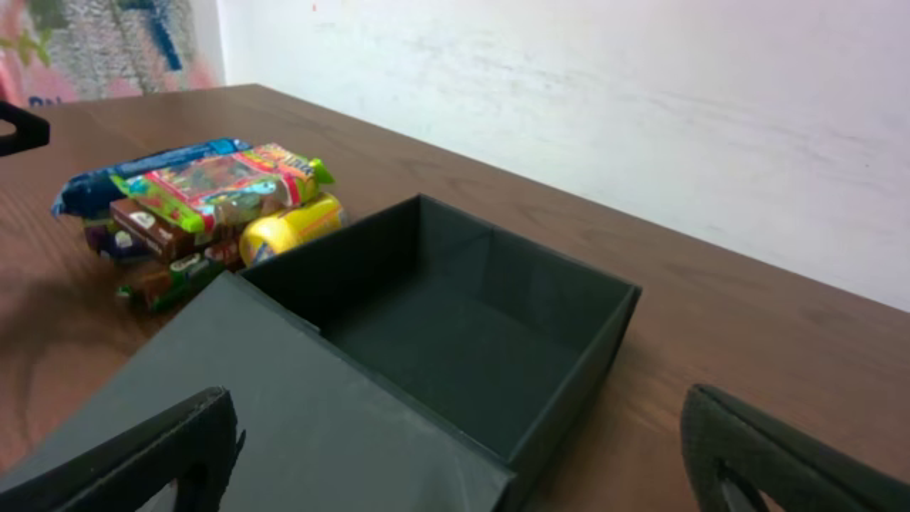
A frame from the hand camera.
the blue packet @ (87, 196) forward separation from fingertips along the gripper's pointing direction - 29 centimeters
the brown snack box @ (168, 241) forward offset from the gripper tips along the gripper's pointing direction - 24 centimeters
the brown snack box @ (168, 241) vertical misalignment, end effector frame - down by 6 centimeters
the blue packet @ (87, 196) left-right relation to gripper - left
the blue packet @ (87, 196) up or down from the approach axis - down
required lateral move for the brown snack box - left
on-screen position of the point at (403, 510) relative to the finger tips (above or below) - below
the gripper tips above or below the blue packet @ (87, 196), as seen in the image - below
